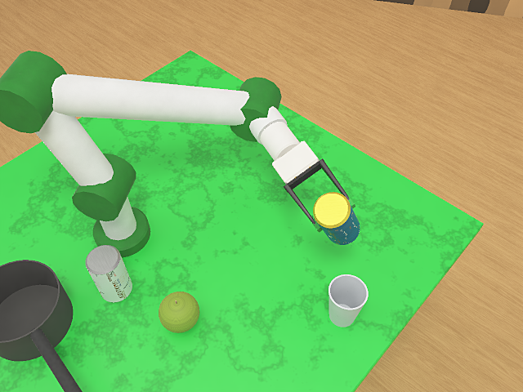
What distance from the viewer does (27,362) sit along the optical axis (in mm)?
973

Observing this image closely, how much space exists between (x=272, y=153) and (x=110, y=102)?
12.51 inches

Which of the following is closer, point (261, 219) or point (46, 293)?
point (46, 293)

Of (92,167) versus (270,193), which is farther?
(270,193)

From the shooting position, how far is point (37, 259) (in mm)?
1114

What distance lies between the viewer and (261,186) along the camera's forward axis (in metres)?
1.239

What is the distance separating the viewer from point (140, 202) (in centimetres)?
121.1

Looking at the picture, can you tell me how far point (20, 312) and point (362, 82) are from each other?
2235mm

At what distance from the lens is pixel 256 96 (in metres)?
1.035

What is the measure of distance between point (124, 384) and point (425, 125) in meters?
2.099

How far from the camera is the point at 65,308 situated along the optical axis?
98.8 cm

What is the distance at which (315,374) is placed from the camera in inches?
37.63

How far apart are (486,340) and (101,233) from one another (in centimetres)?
148.2

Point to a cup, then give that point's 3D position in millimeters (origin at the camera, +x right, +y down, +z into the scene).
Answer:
[346, 297], at (171, 203, 1022)

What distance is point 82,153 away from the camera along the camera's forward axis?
3.007ft

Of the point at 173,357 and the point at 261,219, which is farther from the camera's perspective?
the point at 261,219

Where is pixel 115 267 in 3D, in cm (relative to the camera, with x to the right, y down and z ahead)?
(-27.5, 13.5, 96.5)

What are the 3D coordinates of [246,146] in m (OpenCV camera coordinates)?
(-0.039, -0.128, 1.323)
